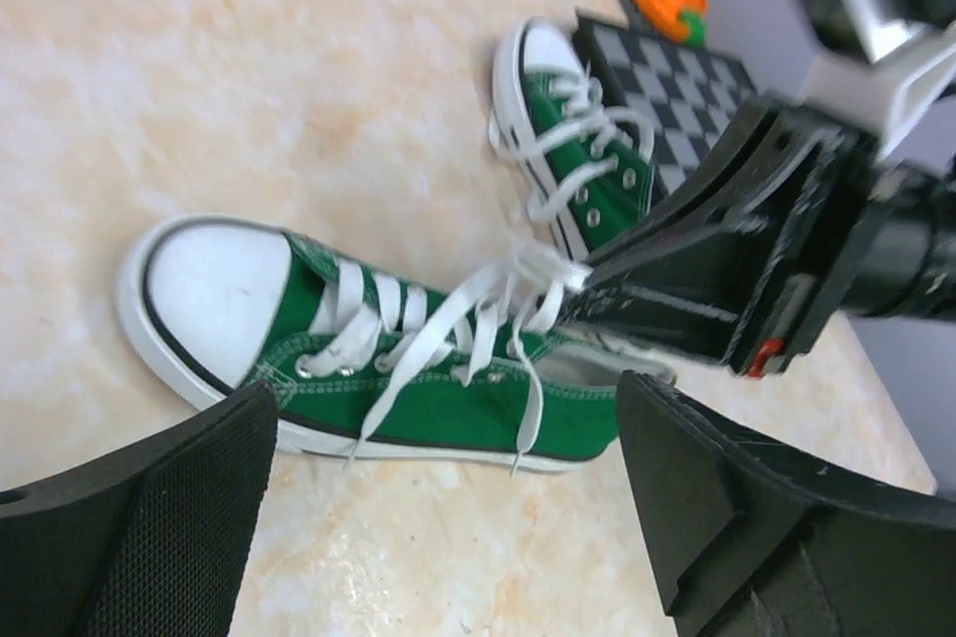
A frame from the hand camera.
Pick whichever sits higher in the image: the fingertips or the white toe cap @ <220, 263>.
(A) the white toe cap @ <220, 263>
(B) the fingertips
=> A
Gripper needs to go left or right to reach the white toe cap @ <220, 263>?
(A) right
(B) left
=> B
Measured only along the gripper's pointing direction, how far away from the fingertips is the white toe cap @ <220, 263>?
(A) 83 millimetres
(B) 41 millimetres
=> A
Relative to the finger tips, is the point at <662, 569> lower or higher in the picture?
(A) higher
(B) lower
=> B
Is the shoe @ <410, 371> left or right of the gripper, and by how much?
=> left 19 millimetres
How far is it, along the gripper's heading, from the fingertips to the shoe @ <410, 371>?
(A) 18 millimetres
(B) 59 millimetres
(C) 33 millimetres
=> B
